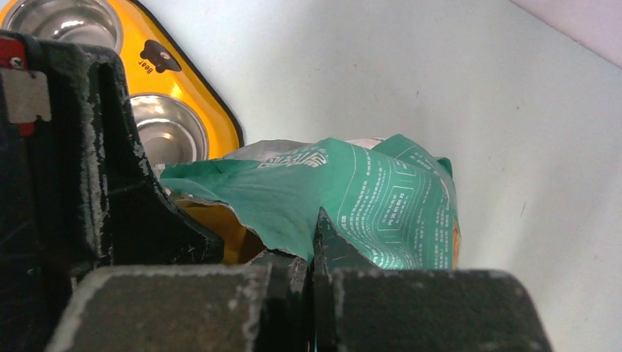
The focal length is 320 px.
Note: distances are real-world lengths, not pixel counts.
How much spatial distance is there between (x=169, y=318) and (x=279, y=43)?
18.94 inches

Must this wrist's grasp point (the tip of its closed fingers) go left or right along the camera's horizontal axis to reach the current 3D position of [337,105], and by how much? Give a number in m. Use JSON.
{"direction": "right", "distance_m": 0.035}

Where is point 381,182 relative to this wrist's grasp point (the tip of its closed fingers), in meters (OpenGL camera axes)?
(0.039, 0.014, -0.028)

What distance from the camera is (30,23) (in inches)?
15.07

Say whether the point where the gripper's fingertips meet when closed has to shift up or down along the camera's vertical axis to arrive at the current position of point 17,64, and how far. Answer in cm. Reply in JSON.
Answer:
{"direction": "up", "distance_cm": 3.8}

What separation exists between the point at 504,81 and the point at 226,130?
44.5 centimetres

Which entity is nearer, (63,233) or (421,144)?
(63,233)

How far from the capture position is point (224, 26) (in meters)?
0.454

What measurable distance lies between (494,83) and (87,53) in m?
0.570

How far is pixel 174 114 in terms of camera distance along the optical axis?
401mm

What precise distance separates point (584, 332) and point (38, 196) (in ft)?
2.164

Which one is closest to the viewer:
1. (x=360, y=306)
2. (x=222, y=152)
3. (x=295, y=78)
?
(x=360, y=306)

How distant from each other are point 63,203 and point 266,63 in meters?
0.425

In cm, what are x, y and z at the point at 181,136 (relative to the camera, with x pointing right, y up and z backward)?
(-17.3, 5.4, -41.3)

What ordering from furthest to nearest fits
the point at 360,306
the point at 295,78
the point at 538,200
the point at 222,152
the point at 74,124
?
the point at 538,200, the point at 295,78, the point at 222,152, the point at 74,124, the point at 360,306

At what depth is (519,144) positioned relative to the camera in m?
0.497

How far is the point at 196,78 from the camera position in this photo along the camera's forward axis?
16.86 inches

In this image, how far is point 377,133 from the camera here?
46.6 cm

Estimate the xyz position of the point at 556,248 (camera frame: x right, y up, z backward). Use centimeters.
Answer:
(37.6, -11.0, -48.3)

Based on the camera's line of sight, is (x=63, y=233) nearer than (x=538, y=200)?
Yes

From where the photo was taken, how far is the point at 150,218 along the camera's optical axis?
10.1 cm

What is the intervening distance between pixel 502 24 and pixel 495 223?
331 millimetres

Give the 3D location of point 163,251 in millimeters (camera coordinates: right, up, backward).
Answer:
(-53, -26, -110)

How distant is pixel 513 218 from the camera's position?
0.479 meters

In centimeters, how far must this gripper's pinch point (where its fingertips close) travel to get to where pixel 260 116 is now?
32.1

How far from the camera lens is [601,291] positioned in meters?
0.484

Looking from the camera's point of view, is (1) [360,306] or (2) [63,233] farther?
(2) [63,233]
